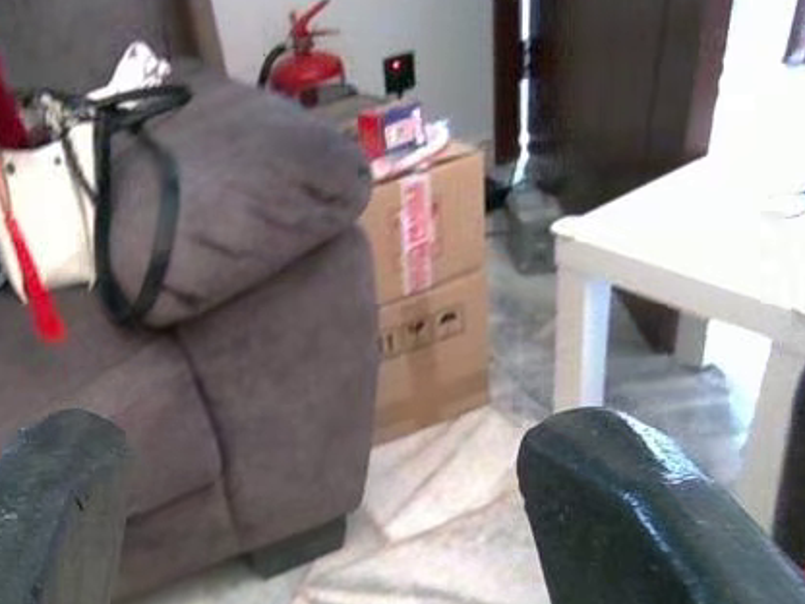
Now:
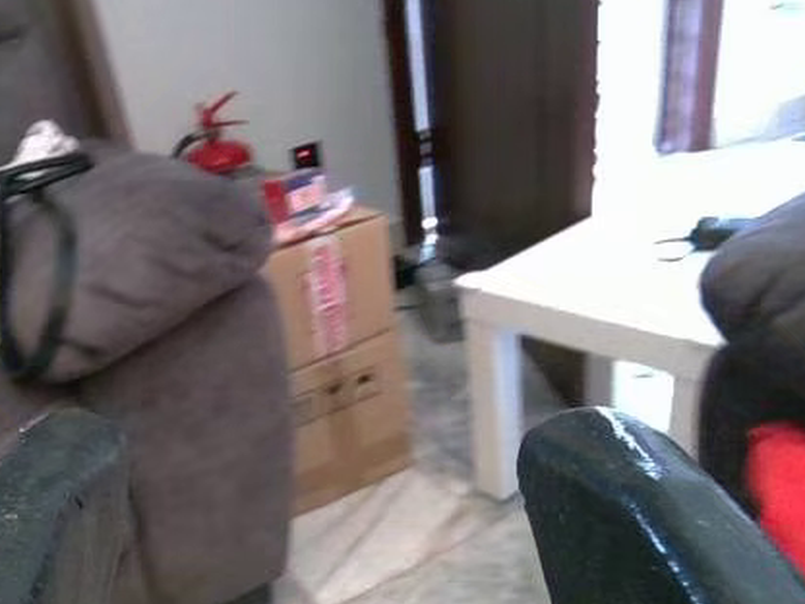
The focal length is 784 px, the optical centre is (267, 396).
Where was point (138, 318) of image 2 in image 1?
[236, 268]
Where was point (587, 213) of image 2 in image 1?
[702, 153]
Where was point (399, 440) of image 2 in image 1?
[478, 378]
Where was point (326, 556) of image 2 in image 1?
[398, 489]
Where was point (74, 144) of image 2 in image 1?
[168, 67]
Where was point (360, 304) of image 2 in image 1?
[450, 243]
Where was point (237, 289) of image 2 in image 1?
[333, 239]
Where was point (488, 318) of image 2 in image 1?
[581, 267]
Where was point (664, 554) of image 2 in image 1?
on the gripper
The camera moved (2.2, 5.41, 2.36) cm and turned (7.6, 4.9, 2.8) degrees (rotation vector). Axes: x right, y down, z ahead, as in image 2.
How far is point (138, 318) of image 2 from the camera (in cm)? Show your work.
Same point in image 1: (236, 268)
Lens distortion: small
Corrected for the turn = (236, 268) rotated by (-7.6, -4.9, -2.8) degrees = (166, 376)
Disparity in y = 376 - 318 = 58 px
Pixels from centre = 376 - 396 = -20 px
Depth = (focal length * move down - pixels from centre * move ahead) / disparity = (784 * 5.41 - (-20) * 2.36) / 58 = (4241.44 - (-47.2)) / 58 = 4288.64 / 58 = 73.9 cm
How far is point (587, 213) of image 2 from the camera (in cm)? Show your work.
Same point in image 1: (702, 153)
Lens distortion: small
Corrected for the turn = (702, 153) rotated by (-7.6, -4.9, -2.8) degrees = (597, 253)
Disparity in y = 253 - 213 = 40 px
Pixels from centre = 253 - 396 = -143 px
Depth = (focal length * move down - pixels from centre * move ahead) / disparity = (784 * 5.41 - (-143) * 2.36) / 40 = (4241.44 - (-337.48)) / 40 = 4578.92 / 40 = 114.5 cm
